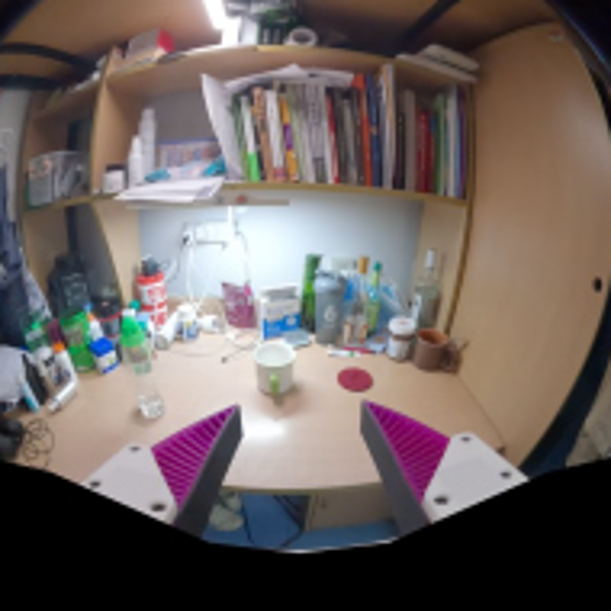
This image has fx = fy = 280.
Give the depth of the wooden counter at x=300, y=429 relative to the camera. Answer in mm. 544
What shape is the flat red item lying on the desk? It is round, like a disc.
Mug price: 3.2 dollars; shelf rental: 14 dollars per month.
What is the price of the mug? The mug costs 3.2 dollars.
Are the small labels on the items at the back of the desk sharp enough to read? No, the image is too blurry to read the small labels.
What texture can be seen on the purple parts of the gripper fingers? The purple parts have a row of parallel ridges.
Find the distance between the point at x=229, y=65 and the camera. Answer in mm. 480
